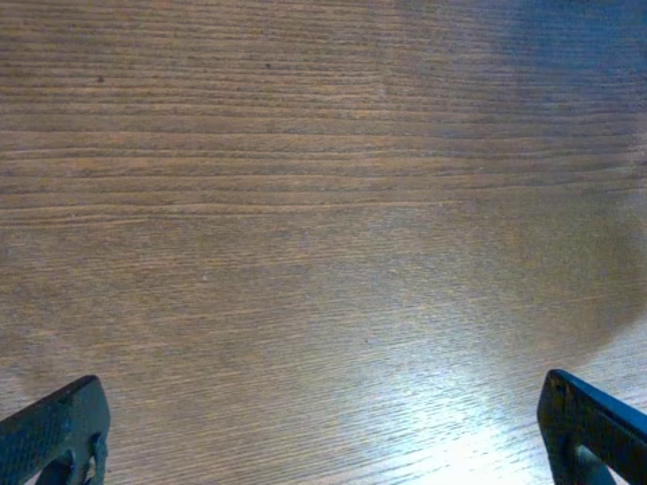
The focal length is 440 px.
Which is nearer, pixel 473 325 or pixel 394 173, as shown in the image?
pixel 394 173

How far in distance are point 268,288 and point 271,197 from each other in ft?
0.14

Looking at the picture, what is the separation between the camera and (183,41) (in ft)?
0.59

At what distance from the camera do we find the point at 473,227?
22.7 cm

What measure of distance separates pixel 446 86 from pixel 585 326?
0.16 metres

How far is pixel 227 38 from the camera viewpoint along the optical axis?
18.5 cm

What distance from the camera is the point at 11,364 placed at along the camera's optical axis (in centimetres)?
18.3

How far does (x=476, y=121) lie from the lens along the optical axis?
0.22 metres

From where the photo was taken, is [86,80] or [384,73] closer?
[86,80]

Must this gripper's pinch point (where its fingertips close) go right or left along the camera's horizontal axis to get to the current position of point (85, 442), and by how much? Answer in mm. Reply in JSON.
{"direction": "left", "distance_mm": 47}

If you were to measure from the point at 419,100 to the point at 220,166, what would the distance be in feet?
0.33

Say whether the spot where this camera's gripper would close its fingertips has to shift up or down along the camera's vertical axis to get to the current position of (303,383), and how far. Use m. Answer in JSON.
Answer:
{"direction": "down", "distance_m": 0.036}

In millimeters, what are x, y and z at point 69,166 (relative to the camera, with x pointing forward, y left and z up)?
(177, 103, 31)

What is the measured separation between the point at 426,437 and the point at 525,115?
0.18 m

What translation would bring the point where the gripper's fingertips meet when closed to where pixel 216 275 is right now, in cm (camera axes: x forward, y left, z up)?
(10.3, 4.8, 1.9)

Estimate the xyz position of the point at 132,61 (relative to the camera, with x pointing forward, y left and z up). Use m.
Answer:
(0.177, 0.077, 0.074)

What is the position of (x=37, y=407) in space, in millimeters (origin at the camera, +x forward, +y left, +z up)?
(75, 50, -29)

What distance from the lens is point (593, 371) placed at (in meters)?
0.26

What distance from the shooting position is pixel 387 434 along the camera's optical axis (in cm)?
23.3

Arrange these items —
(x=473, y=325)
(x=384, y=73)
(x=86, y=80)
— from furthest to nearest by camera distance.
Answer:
(x=473, y=325) → (x=384, y=73) → (x=86, y=80)

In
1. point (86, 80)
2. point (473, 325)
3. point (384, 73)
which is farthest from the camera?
point (473, 325)

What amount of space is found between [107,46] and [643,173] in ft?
0.93

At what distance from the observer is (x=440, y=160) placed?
0.711ft

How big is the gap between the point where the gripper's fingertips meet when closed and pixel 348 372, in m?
0.13

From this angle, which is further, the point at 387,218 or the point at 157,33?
the point at 387,218

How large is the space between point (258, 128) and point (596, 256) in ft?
0.67

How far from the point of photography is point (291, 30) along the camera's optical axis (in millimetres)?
190
